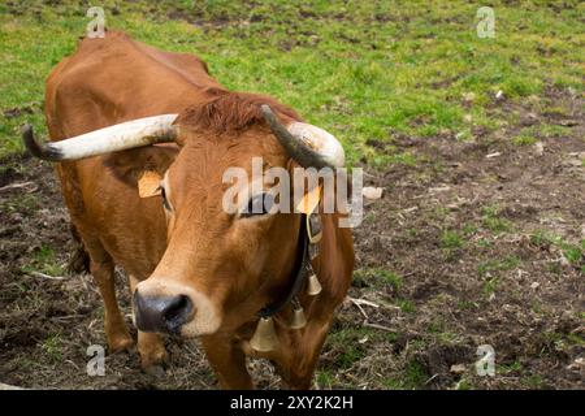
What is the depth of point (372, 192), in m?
6.848
